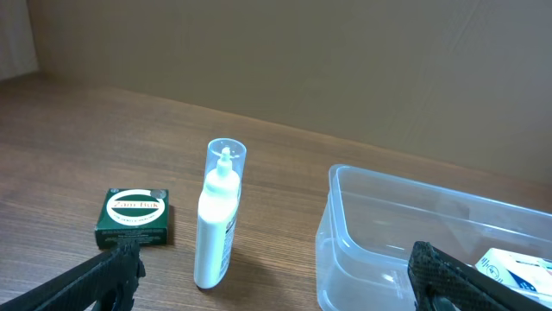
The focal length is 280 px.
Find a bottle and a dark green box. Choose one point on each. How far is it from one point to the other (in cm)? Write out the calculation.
Bottle: at (219, 198), depth ≈ 21.2 cm
Dark green box: at (133, 219), depth ≈ 27.6 cm
Difference in the image plane ≈ 10.4 cm
Depth difference = 27.6 - 21.2 = 6.4 cm
Total distance = sqrt(difference in the image plane^2 + depth difference^2) = sqrt(10.4^2 + 6.4^2) = 12.2 cm
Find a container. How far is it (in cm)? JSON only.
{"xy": [388, 211], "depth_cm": 32.9}
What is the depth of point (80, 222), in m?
0.29
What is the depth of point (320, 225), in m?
0.34
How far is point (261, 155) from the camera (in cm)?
48.5
